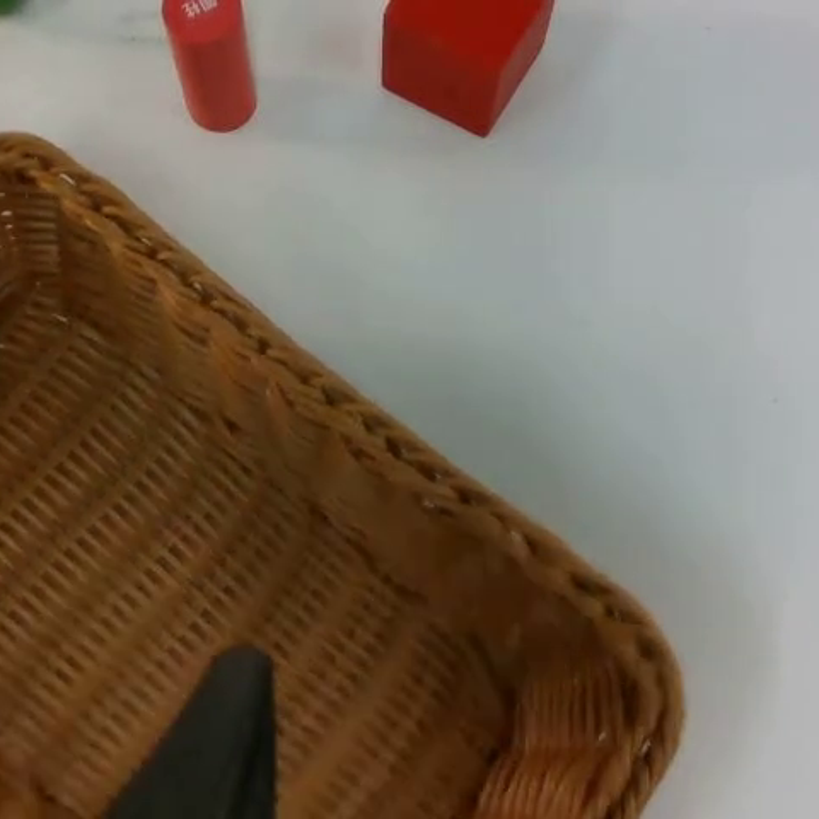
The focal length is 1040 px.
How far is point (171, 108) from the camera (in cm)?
43.3
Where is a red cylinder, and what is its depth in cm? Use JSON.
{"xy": [212, 63], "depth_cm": 38.6}
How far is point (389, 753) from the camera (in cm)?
34.6
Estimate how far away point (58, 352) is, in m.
0.39
